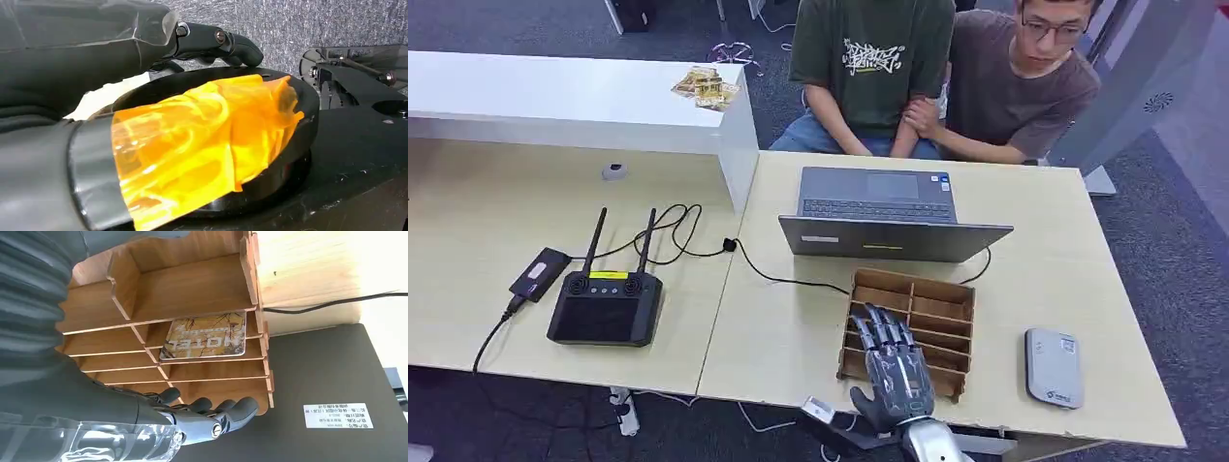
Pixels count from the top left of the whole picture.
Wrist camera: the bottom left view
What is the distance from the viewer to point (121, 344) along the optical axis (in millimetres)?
207

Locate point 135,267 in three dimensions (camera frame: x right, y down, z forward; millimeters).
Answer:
(-66, -78, 200)

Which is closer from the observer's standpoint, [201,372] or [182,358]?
[182,358]

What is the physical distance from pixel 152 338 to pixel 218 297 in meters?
0.074

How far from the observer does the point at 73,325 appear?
0.193m

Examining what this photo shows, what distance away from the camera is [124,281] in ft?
0.575

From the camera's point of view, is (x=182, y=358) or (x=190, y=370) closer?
(x=182, y=358)

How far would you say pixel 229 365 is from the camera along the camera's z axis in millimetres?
223

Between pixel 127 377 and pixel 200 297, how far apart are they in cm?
14.8

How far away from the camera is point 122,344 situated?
20.7 centimetres

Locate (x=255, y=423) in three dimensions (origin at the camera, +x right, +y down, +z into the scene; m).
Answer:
(0.071, 0.106, 0.292)

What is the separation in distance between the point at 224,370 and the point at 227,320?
8.5cm

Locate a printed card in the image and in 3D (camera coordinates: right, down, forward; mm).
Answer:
(204, 338), at (0, -7, 141)

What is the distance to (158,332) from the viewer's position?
0.197 meters

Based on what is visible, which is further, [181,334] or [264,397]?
[264,397]

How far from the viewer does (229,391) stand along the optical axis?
0.880ft

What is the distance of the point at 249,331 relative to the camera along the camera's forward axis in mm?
166

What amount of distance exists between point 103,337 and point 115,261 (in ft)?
0.296
